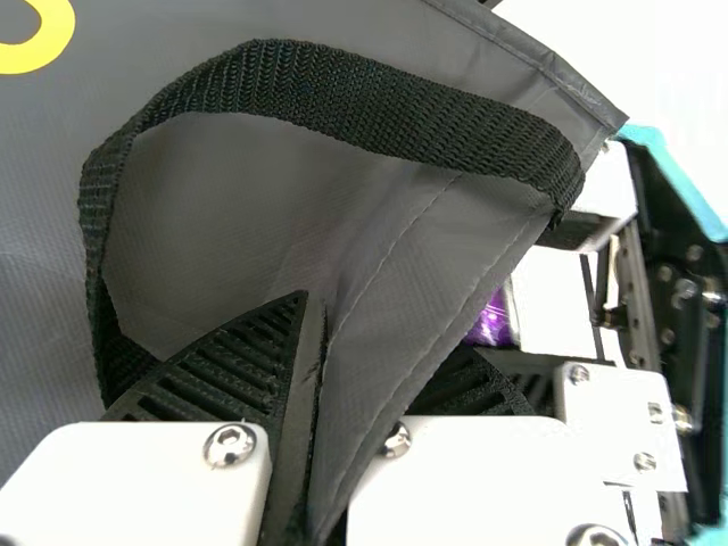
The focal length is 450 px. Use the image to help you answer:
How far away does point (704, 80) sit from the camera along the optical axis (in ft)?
2.127

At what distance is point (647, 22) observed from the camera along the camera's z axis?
48.5cm

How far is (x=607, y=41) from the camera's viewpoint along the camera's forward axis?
0.515m

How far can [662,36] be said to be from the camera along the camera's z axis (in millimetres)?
520

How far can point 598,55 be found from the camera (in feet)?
1.778

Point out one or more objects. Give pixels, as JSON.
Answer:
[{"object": "handle", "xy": [284, 84]}]

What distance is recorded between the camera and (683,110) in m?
0.693

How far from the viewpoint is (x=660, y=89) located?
665 millimetres

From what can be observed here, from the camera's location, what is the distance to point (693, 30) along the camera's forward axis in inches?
20.23
